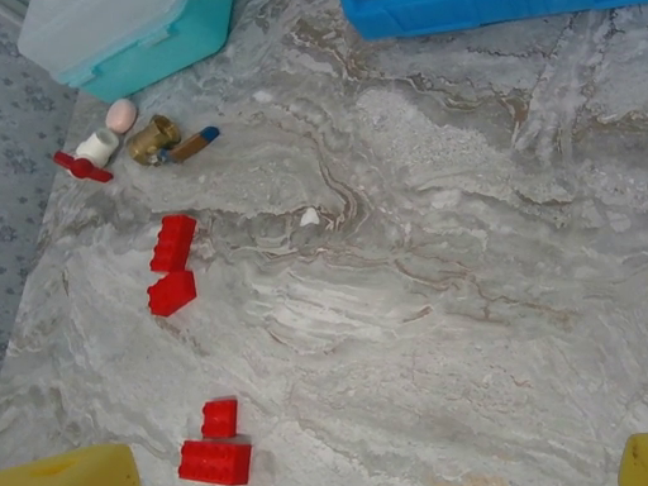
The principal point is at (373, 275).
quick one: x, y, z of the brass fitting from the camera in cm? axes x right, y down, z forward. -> -25.2, -16.5, 57.8
